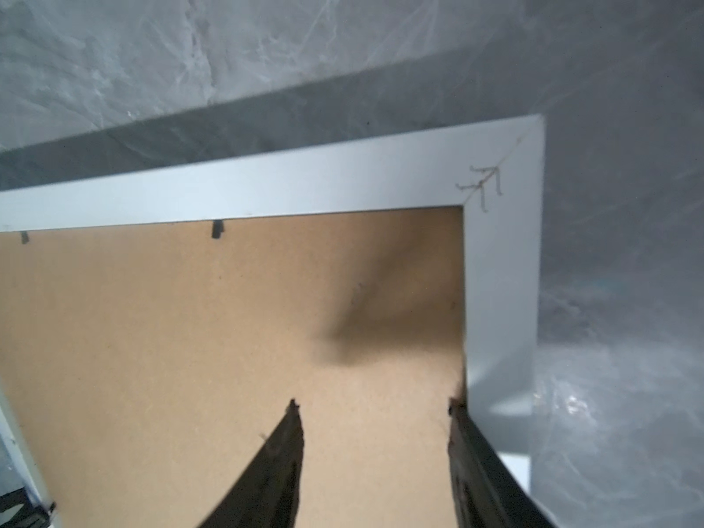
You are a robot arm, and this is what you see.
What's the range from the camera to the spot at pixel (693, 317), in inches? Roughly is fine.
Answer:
3 inches
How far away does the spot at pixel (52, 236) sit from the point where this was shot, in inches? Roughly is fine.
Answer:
6 inches
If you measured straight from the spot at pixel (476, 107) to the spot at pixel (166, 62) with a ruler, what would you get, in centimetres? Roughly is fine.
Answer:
13 centimetres
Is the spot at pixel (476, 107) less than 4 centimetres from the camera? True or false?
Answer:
false
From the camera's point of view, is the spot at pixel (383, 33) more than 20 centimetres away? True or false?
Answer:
false
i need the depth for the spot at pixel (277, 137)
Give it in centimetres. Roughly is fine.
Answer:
12 centimetres
